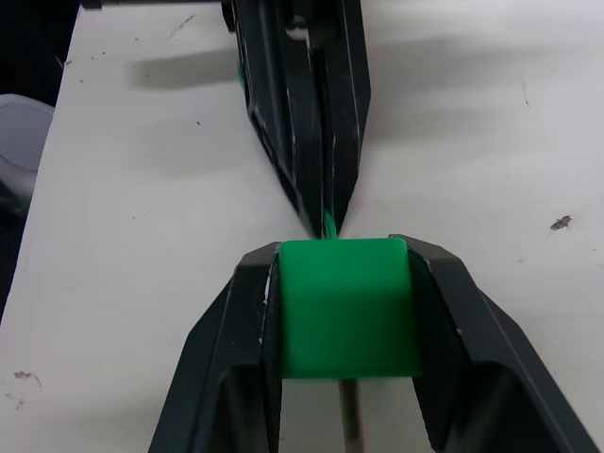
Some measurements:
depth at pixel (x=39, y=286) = 102mm
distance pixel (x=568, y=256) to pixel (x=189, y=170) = 113mm
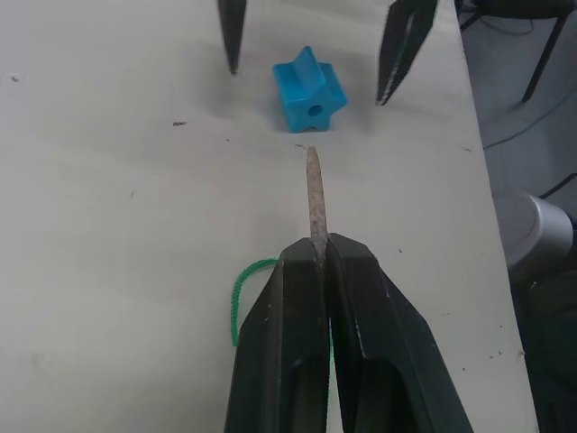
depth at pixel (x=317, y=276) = 73mm
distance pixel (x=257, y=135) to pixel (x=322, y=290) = 126mm
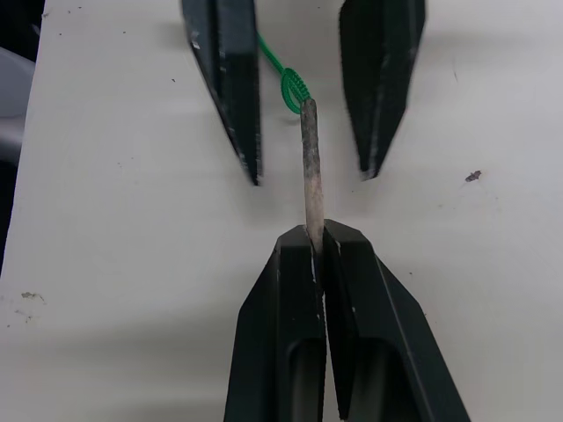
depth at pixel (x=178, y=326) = 101mm
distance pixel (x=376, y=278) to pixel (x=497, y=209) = 78mm
